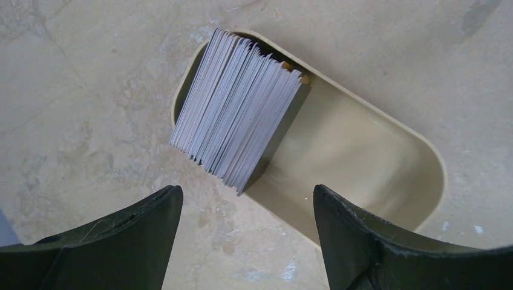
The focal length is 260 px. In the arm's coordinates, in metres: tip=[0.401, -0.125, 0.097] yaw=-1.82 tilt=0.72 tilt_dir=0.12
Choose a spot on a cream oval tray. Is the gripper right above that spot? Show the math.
Cream oval tray: pixel (349, 150)
Spot straight below the gripper: (277, 163)
Offset right in the image: about 0.058 m
Offset up in the image: about 0.013 m
Image right, in the arm's axes = (cos(yaw), sin(yaw)) = (cos(-1.82), sin(-1.82)) = (-0.247, -0.969)
Image up, in the arm's axes = (-sin(yaw), cos(yaw)) = (0.969, -0.247)
Move = offset right * image right + offset up * image up = 0.058 * (-0.247, -0.969) + 0.013 * (0.969, -0.247) = (-0.002, -0.059) m
Goal = tip + move = (0.401, -0.125) + (-0.002, -0.059) = (0.399, -0.184) m
Distance to move = sqrt((-0.002)^2 + (-0.059)^2) = 0.059 m
Lined up (within 0.02 m)? 0.059 >= 0.02, so no
